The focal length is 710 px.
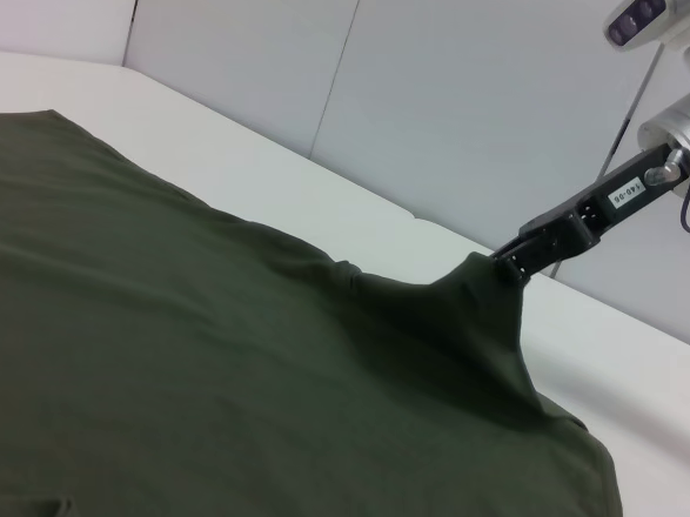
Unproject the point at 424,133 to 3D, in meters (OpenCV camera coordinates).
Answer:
(0.102, -0.160, 0.920)

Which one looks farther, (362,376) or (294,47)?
(294,47)

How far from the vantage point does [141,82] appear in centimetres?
107.5

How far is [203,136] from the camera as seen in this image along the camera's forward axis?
0.924 m

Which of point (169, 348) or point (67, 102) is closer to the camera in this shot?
point (169, 348)

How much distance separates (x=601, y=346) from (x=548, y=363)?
0.115 meters

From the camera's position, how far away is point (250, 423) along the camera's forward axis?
394 mm

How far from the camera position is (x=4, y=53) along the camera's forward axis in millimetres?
953

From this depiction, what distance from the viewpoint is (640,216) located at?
814 millimetres

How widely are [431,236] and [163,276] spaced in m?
0.417

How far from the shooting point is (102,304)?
45.9cm

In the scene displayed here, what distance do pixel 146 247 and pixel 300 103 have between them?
49.7cm

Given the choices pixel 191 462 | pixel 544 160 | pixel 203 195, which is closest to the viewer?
pixel 191 462

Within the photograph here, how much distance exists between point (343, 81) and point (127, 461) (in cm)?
72.0

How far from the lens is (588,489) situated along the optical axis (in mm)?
446

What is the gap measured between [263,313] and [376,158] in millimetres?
480

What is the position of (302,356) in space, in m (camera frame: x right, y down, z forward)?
(-0.029, 0.067, 0.483)

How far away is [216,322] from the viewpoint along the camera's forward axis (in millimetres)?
487

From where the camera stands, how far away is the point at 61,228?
542 millimetres

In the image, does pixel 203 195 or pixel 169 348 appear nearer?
pixel 169 348

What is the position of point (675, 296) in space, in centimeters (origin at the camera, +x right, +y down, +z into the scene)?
(36.6, 4.3, 81.0)

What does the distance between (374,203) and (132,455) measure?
614mm

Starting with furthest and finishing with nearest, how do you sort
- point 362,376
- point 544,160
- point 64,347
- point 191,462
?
point 544,160, point 362,376, point 64,347, point 191,462
